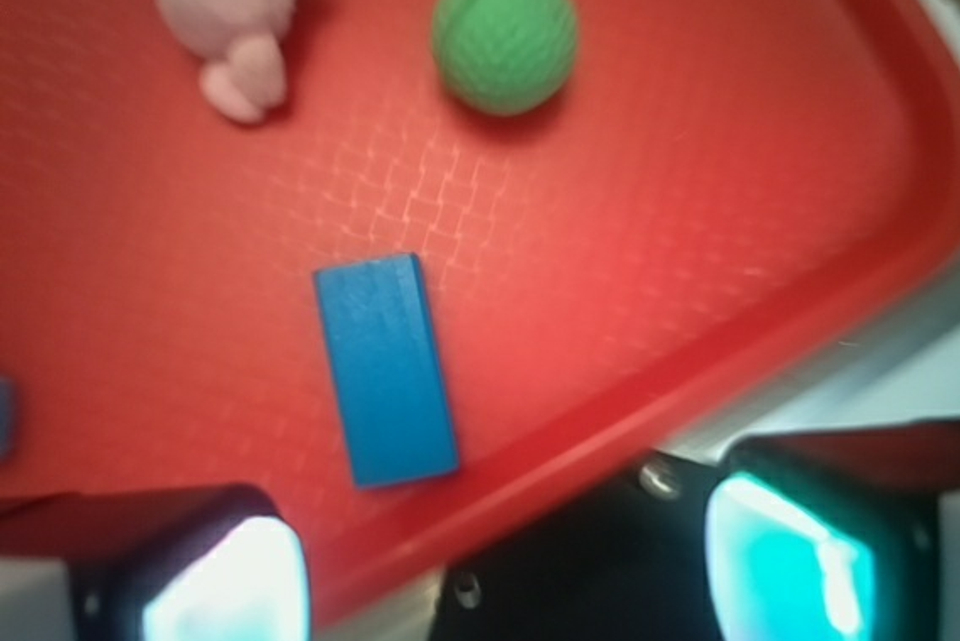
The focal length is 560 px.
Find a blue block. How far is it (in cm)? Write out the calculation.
Location: (374, 301)
Edge pixels: (365, 263), (408, 480)
Size in pixels = √((408 - 365)² + (480 - 263)²) = 221 px
Actual size ≈ 6.3 cm
Depth = focal length · actual size / size in pixels = 560 · 6.3 / 221 = 16.0 cm
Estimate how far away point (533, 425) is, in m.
0.174
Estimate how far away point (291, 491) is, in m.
0.168
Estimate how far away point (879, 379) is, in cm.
18.4
